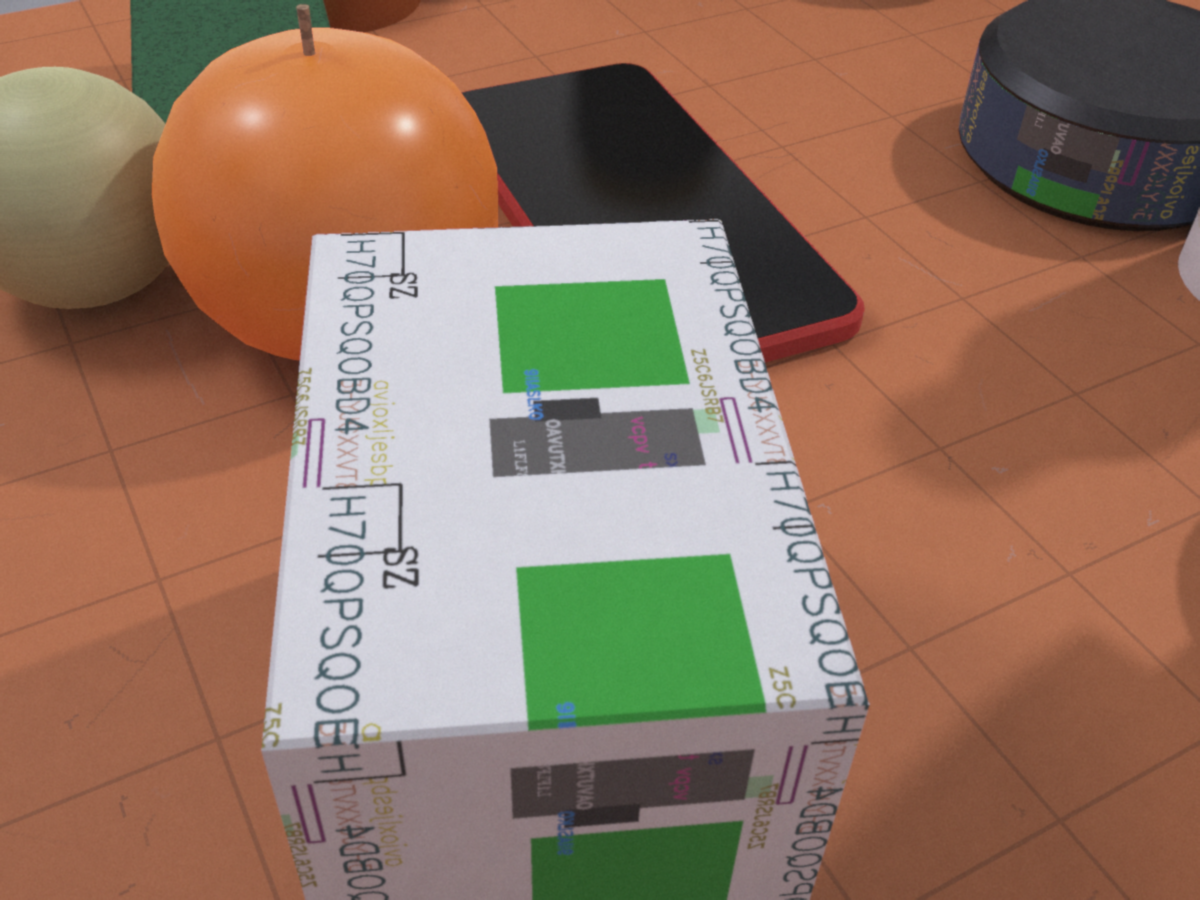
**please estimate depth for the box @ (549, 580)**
Around 0.156m

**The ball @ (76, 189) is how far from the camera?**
Around 0.277m

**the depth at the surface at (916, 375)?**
Around 0.305m

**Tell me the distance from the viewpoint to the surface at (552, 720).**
Around 0.142m

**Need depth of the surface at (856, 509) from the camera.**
Around 0.272m

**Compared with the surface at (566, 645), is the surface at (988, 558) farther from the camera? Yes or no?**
Yes

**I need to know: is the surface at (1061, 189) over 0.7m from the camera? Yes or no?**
No

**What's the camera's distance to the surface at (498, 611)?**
Around 0.153m

